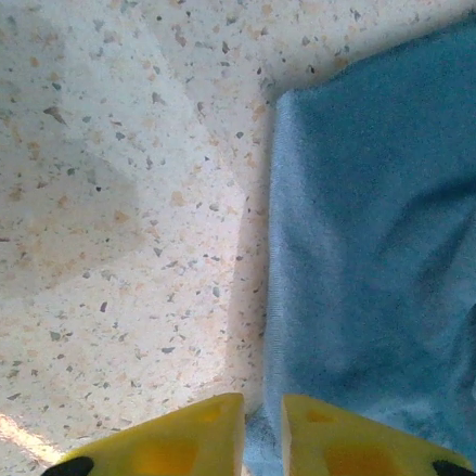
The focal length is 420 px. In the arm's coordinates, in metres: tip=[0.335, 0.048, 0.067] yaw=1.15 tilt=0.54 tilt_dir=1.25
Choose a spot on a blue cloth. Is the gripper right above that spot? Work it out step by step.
Blue cloth: at (436, 303)
Where the gripper would land: (173, 302)
Offset right in the picture ~ 0.118 m
Offset up in the picture ~ -0.028 m
Picture right, in the arm's axes = (cos(yaw), sin(yaw)) = (cos(1.15), sin(1.15)) = (0.408, 0.913)
Picture up, in the arm's axes = (-sin(yaw), cos(yaw)) = (-0.913, 0.408)
Move = offset right * picture right + offset up * picture up = 0.118 * (0.408, 0.913) + (-0.028) * (-0.913, 0.408) = (0.074, 0.096) m
Target = tip + move = (0.335, 0.048) + (0.074, 0.096) = (0.409, 0.144) m
Distance to move = sqrt(0.074**2 + 0.096**2) = 0.121 m
Lined up (within 0.02 m)? 0.121 >= 0.02, so no
